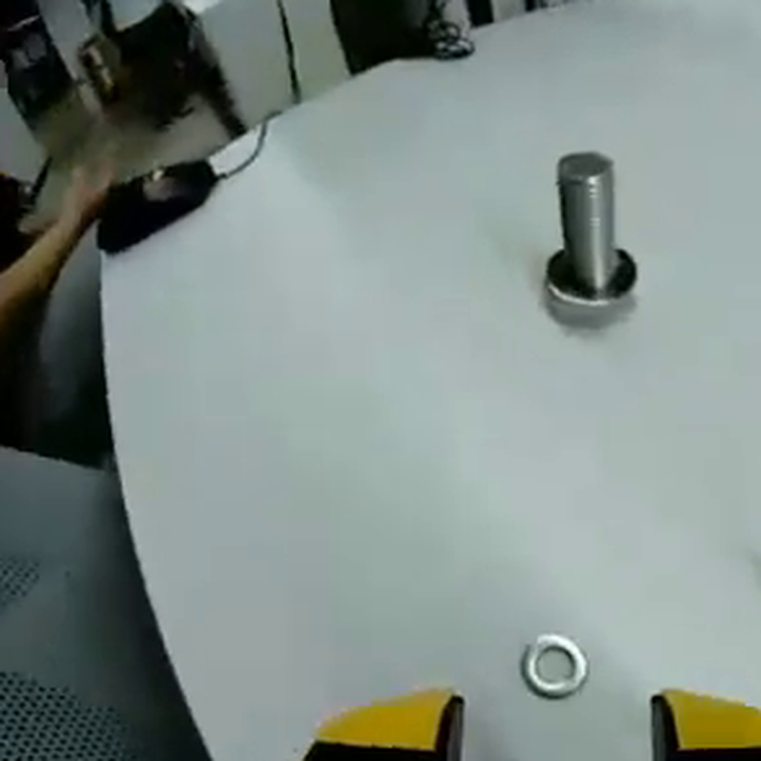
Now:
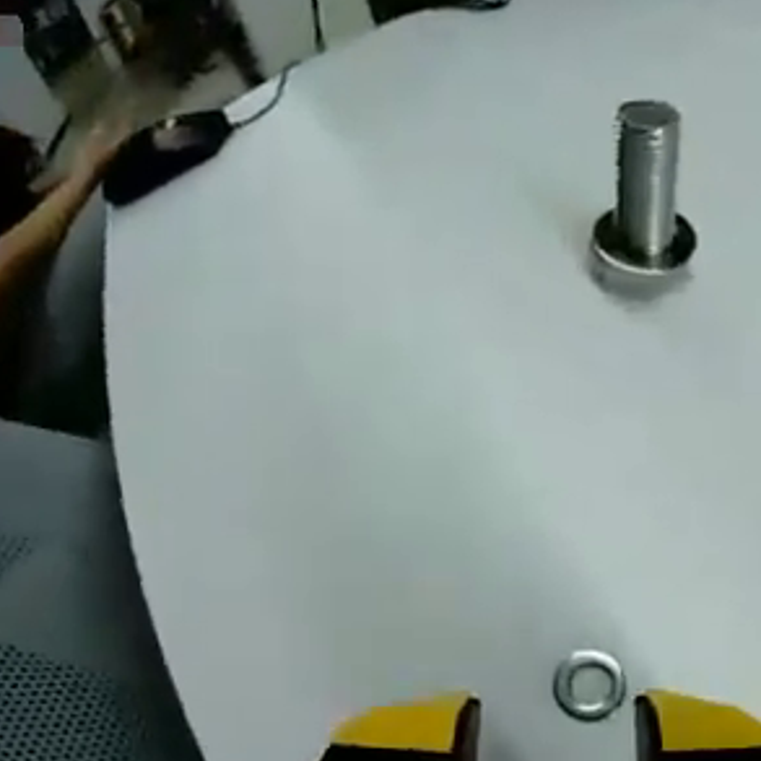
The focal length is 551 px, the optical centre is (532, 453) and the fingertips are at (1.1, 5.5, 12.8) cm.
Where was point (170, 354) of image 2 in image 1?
[167, 391]
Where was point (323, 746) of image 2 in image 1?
[308, 744]
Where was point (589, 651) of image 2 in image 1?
[552, 635]
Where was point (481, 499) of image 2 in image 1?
[451, 511]
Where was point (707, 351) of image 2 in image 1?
[651, 370]
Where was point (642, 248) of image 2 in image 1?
[588, 281]
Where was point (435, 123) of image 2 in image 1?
[405, 173]
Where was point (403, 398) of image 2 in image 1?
[380, 426]
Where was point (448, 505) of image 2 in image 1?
[421, 517]
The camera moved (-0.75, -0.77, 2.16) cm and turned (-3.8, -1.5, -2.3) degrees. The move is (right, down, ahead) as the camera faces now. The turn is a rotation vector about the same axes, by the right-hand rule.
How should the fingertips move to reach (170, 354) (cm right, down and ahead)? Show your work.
In image 1: (167, 391)
Lens distortion: too large to triangulate
Estimated depth ~ 20.7 cm
Right of the camera ~ -16.5 cm
Down from the camera ~ -4.5 cm
Offset = (right, down, depth) - fingertips = (-16.5, -4.5, 20.7) - (1.1, 5.5, 12.8) = (-17.6, -10.0, 7.9) cm
Between the fingers? no
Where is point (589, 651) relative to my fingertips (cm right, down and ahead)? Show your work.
In image 1: (552, 635)
Lens distortion: small
Without the rotation = (552, 635) rotated by (3.8, 1.5, 2.3) degrees = (559, 596)
Parallax in y = 596 - 651 = -55 px
Pixels from centre = 596 - 453 = 143 px
Depth = (focal length * move down - pixels from centre * move ahead) / parallax = (551 * (-0.77) - 143 * 2.16) / (-55) = (-424.27 - 308.88) / (-55) = -733.15 / (-55) = 13.3 cm
Right of the camera ~ 1.4 cm
Down from the camera ~ 5.0 cm
Offset = (right, down, depth) - fingertips = (1.4, 5.0, 13.3) - (1.1, 5.5, 12.8) = (0.3, -0.5, 0.5) cm
Between the fingers? maybe
